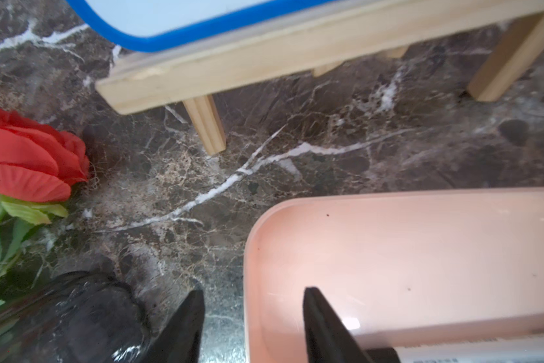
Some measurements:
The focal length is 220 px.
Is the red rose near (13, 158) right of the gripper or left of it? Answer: Left
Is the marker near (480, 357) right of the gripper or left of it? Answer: Right
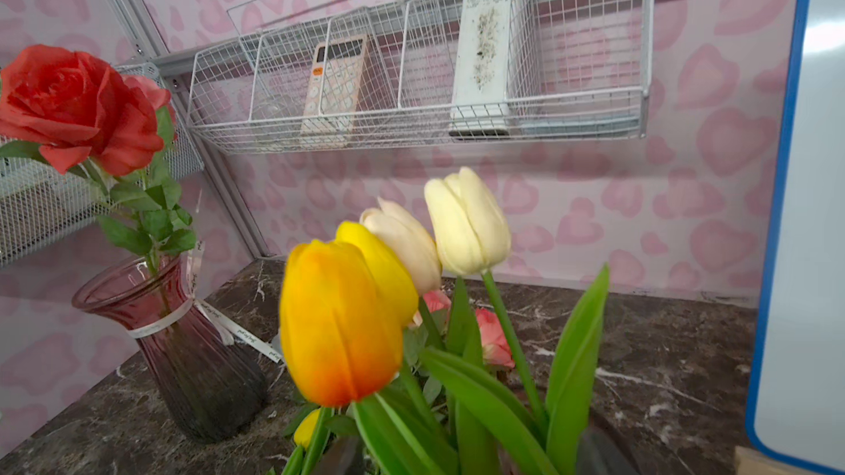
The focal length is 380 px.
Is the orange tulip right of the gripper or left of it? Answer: Left
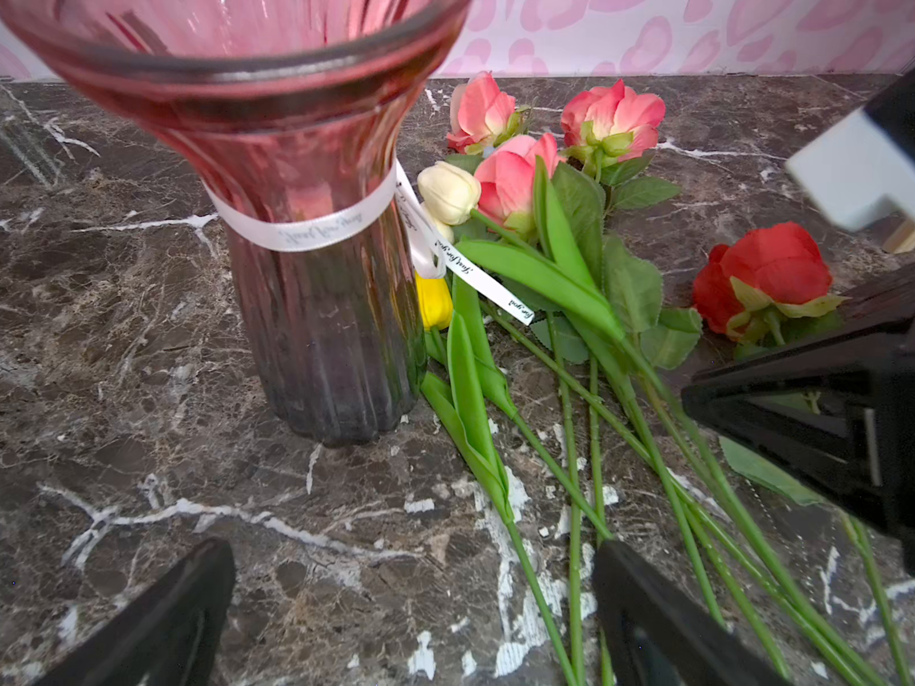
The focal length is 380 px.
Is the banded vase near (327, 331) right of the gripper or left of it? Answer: Left
